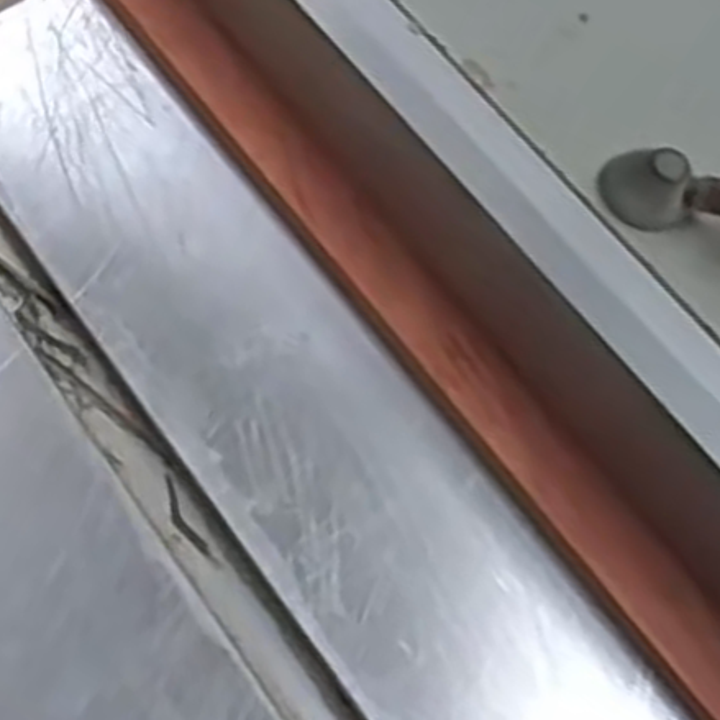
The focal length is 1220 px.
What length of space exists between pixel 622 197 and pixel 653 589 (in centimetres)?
14.4

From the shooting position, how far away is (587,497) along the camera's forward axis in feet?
1.609

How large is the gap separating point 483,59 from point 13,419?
0.236 m

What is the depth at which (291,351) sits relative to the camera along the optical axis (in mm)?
499

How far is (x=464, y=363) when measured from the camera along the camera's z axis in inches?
19.40

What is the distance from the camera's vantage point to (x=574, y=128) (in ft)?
1.598

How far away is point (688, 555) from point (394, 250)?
157 mm

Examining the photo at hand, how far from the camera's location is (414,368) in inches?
19.28

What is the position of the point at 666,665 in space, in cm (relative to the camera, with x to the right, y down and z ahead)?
(10.7, 10.6, 47.9)

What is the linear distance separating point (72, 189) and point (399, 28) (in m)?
0.155

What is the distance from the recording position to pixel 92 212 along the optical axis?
1.675 feet

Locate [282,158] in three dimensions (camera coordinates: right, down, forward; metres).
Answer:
(-0.032, -0.084, 0.508)

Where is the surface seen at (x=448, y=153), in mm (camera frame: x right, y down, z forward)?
(33, -77, 459)

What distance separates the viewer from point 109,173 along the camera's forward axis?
0.517m

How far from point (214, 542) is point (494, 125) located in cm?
19.7

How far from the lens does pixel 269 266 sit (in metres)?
0.507

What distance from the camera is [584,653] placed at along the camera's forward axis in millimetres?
484

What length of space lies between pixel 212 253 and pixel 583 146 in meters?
0.155
